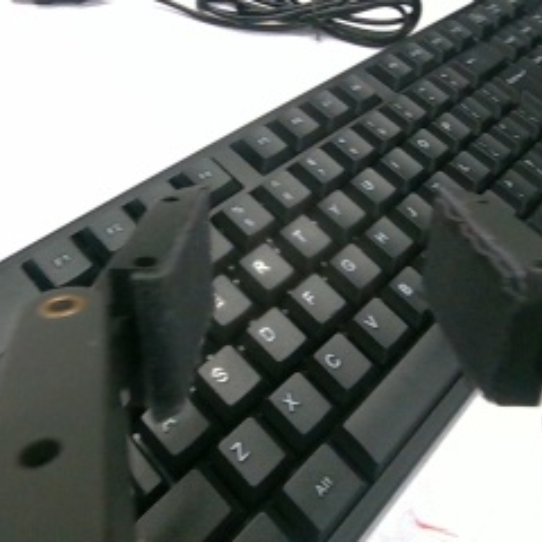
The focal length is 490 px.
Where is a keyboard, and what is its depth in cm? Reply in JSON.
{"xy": [497, 109], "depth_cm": 22.6}
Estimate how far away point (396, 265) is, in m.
0.171
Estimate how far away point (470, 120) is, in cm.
21.7
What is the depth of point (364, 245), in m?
0.173
